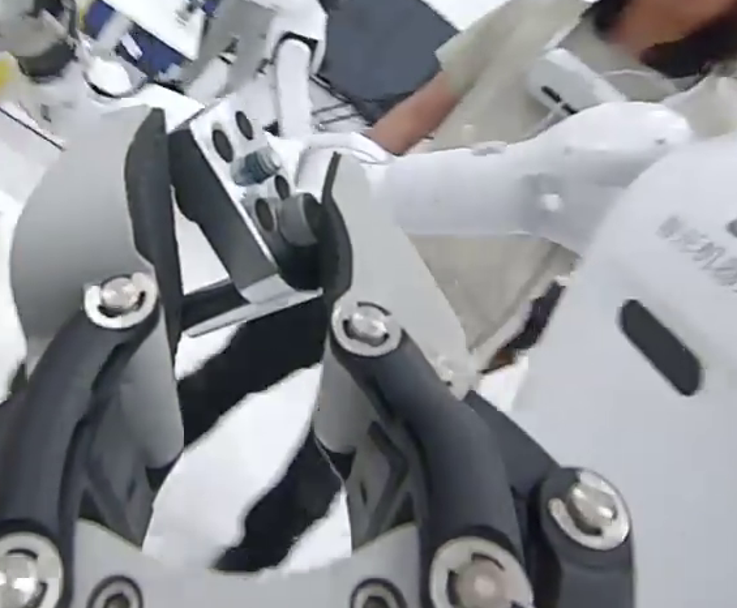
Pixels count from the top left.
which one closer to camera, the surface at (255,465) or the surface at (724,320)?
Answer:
The surface at (724,320)
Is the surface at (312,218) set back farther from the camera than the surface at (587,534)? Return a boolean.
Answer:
True
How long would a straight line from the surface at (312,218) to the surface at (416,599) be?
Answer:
About 7.2 centimeters
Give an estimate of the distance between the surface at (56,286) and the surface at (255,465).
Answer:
About 72.3 centimeters
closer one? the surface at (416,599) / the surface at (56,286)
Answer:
The surface at (416,599)
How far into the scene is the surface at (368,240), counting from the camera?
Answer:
About 11.1 centimeters
